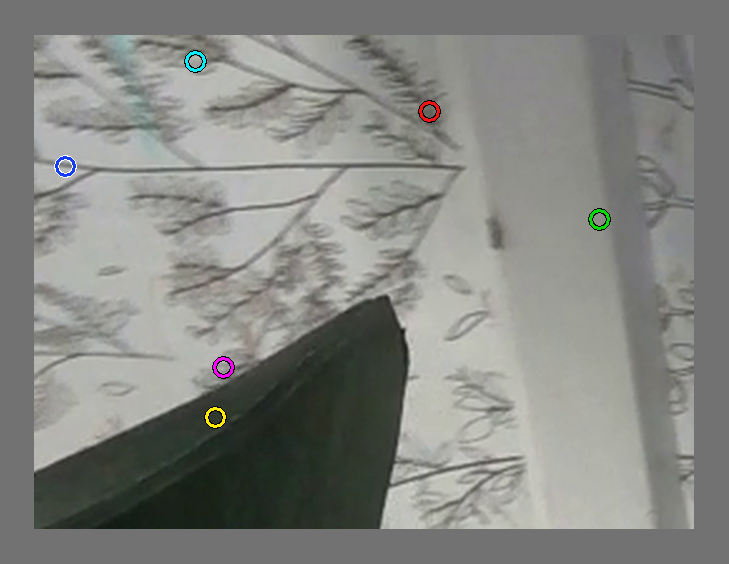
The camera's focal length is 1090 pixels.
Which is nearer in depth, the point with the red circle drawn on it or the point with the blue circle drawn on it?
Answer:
The point with the red circle drawn on it
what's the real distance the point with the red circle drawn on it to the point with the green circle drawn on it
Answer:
About 3.5 cm
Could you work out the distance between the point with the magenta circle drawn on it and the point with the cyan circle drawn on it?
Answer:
About 6.2 cm
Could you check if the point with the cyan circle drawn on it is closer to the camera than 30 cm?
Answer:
Yes
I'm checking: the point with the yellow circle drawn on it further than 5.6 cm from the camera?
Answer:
Yes
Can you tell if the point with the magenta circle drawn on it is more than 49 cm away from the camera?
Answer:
No
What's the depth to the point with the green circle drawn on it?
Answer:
About 16.9 cm
